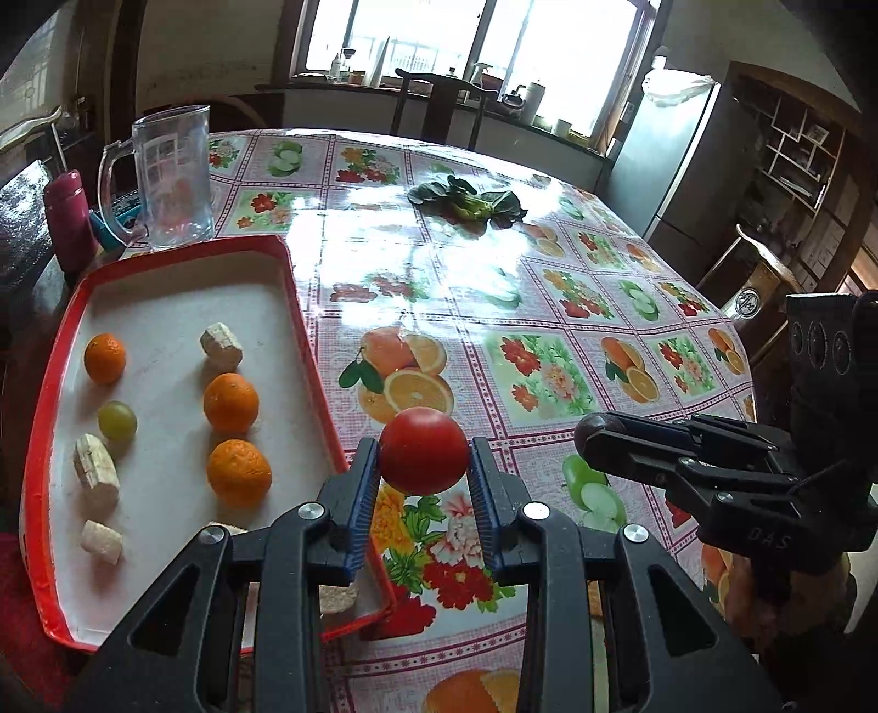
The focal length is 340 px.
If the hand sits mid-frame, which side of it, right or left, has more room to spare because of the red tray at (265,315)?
right
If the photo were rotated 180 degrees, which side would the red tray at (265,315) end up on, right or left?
right
